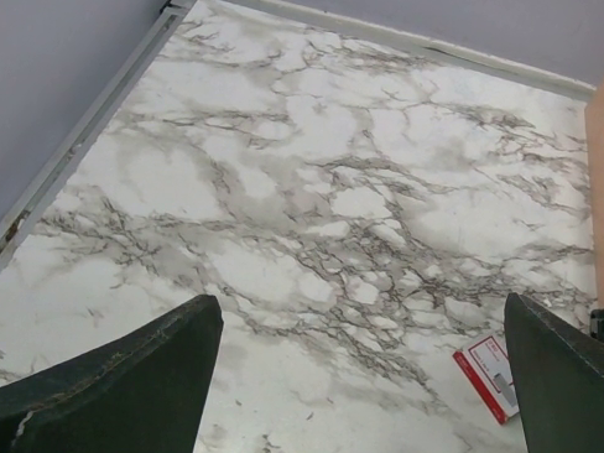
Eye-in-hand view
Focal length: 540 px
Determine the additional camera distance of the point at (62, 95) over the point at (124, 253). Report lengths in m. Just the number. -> 0.101
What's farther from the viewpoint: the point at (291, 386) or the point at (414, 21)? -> point at (414, 21)
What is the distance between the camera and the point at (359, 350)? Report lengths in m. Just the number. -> 0.442
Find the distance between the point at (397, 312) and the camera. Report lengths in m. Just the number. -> 0.462
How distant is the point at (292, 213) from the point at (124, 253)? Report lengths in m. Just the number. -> 0.150
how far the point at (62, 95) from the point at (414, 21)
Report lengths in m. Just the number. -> 0.413
